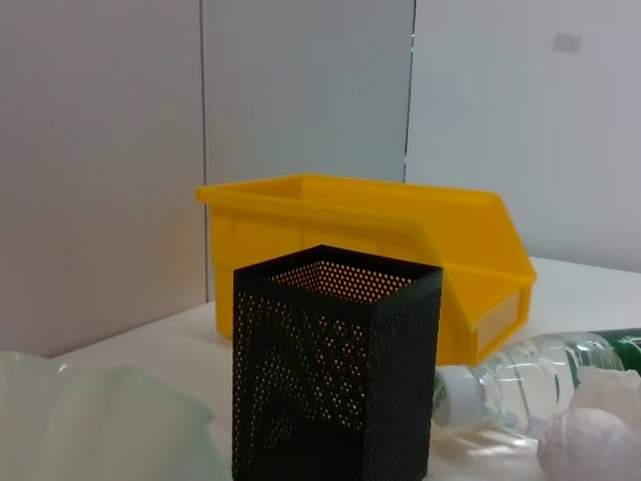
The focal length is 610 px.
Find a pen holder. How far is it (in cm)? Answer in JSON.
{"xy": [336, 372], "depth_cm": 24.4}
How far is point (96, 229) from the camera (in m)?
0.449
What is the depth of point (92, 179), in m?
0.439
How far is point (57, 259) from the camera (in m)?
0.425
